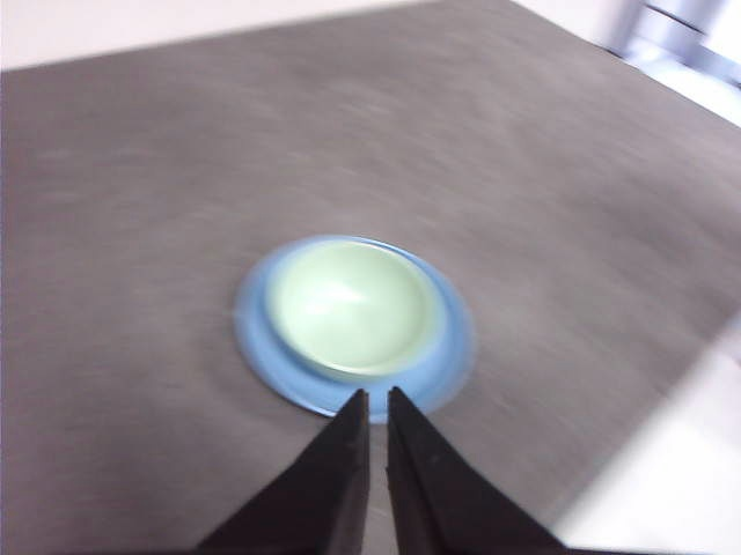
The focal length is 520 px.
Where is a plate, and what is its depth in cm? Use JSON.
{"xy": [264, 353], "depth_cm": 44.8}
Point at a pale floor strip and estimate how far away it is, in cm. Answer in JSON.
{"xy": [683, 464], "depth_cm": 44.6}
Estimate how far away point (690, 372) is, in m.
0.514
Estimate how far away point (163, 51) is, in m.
0.772
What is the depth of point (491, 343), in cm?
50.0
